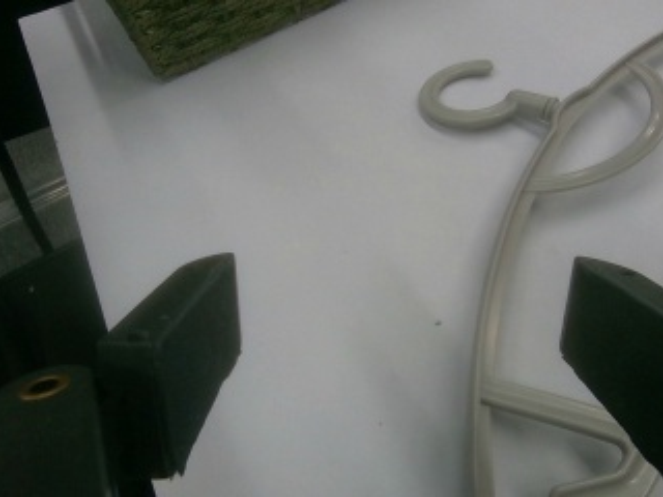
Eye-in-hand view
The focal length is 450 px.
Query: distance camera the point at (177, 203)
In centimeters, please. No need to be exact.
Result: Roughly 26 cm.
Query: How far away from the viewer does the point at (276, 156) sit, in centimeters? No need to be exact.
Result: Looks like 27 cm.
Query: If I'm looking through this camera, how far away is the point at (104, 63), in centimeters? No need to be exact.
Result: It's about 36 cm away.
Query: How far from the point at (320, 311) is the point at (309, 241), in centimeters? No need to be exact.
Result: It's about 4 cm.
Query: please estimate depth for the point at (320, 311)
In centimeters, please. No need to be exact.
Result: Approximately 21 cm.
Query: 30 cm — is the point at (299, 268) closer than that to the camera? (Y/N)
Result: Y
